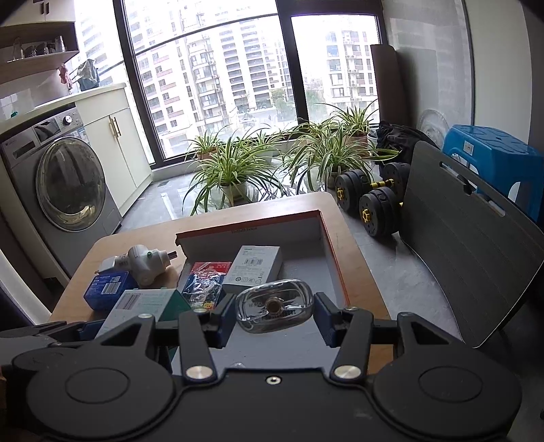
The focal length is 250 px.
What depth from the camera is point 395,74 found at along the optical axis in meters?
1.238

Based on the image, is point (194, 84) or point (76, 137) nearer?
point (76, 137)

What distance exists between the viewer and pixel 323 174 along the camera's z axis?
1.078m

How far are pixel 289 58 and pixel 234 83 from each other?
44.4cm

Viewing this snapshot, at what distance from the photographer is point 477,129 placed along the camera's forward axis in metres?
0.543

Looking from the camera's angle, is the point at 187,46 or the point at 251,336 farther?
the point at 187,46

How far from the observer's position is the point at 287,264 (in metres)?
0.354

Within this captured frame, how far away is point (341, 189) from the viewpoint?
1.050 m

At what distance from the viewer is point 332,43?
1.384 metres

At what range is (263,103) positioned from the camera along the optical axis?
5.564 feet

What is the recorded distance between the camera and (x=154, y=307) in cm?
17.3

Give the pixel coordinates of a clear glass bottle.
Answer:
(274, 308)

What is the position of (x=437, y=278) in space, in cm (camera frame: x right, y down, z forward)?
(51.7, 12.7, 67.3)

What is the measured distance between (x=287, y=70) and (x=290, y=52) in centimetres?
14.4

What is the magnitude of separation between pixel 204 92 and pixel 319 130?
970 millimetres

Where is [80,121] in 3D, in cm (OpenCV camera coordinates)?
(-107.5, -65.1, 98.5)

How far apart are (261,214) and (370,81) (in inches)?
67.74

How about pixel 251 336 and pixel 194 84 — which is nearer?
pixel 251 336
